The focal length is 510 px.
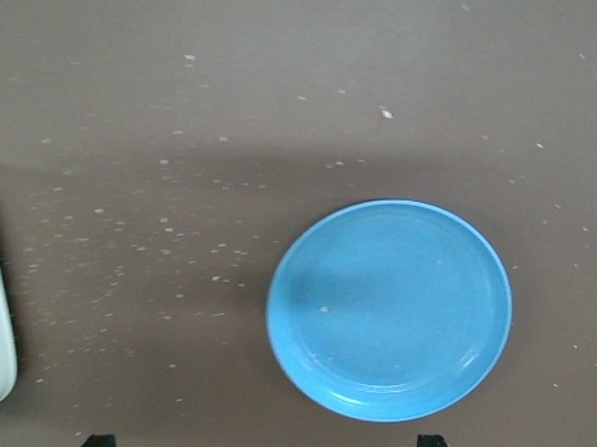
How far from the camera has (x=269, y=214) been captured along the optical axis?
420 millimetres

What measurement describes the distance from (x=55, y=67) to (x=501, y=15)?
337mm

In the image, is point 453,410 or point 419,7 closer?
point 419,7

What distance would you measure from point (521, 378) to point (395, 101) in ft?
0.887

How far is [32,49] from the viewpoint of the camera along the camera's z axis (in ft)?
1.291

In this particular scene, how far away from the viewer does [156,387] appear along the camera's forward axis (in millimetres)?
463

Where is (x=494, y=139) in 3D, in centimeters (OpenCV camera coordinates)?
(15.2, -6.5, 39.8)

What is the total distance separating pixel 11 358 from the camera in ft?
1.432

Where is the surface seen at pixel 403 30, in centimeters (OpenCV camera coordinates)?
(7.7, -14.2, 38.2)

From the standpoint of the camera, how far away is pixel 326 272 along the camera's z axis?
0.420 meters

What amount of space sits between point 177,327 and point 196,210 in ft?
0.356

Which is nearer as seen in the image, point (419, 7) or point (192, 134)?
point (419, 7)

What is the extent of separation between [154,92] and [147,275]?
15.2cm

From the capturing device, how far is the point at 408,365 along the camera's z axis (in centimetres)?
43.7

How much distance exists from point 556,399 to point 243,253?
0.314 m

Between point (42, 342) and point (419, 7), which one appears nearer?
point (419, 7)

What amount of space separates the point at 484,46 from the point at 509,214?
132mm

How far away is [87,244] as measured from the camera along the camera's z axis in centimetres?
43.1

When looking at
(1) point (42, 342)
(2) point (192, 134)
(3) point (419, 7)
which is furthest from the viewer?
(1) point (42, 342)

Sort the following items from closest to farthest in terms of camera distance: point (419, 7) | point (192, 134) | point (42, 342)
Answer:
point (419, 7)
point (192, 134)
point (42, 342)

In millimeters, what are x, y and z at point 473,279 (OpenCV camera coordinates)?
(142, 46, 411)

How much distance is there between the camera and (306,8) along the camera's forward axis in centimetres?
38.1

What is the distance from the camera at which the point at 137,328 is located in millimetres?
449
